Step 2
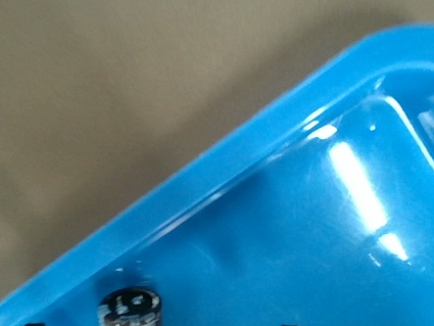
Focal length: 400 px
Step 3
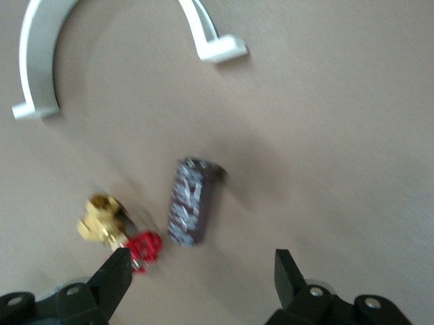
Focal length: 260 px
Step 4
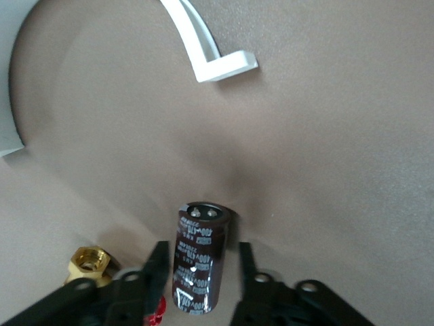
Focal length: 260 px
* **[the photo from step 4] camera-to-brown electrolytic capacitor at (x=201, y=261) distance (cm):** 14.6
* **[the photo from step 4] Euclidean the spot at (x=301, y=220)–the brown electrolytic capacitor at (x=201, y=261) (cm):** 6.3
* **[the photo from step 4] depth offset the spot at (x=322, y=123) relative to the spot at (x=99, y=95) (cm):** -2.7
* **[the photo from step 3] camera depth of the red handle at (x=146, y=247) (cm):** 20.5
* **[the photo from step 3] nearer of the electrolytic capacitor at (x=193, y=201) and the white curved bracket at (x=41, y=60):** electrolytic capacitor
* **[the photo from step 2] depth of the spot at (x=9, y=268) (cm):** 19.9
